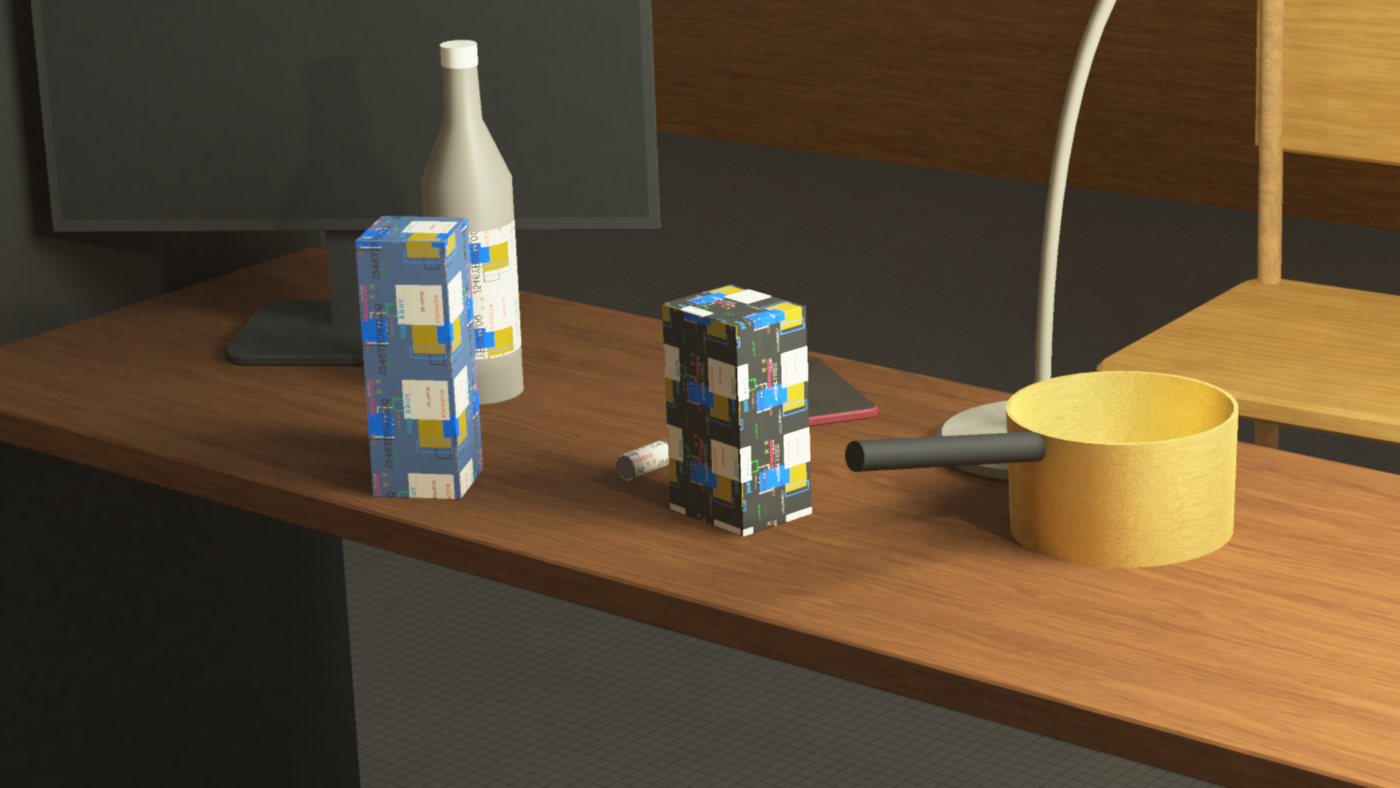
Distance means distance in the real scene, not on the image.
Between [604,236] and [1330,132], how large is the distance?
2298mm

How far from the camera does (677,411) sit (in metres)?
2.605

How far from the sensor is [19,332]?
10.253ft

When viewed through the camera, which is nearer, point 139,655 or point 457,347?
point 457,347

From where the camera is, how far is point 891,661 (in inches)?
92.73

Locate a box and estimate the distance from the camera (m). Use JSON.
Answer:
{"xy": [737, 409], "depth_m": 2.548}

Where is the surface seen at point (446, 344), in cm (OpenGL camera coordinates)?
(-19.4, 3.8, -264.0)

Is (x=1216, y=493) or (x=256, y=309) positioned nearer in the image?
(x=1216, y=493)

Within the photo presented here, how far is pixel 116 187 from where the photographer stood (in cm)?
307.4

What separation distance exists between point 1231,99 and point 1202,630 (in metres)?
3.817

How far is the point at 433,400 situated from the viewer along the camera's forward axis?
265.7 cm

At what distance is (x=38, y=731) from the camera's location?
127.04 inches

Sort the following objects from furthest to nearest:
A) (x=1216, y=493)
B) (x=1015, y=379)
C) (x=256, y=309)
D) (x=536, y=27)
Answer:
(x=1015, y=379) > (x=256, y=309) > (x=536, y=27) > (x=1216, y=493)

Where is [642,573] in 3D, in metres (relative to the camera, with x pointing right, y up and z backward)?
(-0.042, -0.131, -2.515)

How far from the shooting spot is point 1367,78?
12.988ft

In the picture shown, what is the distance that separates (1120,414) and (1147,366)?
1200 millimetres

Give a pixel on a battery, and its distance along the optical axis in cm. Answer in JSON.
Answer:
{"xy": [643, 460], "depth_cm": 270.5}

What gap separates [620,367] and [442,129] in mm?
275

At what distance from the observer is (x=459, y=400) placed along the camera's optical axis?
266.9cm
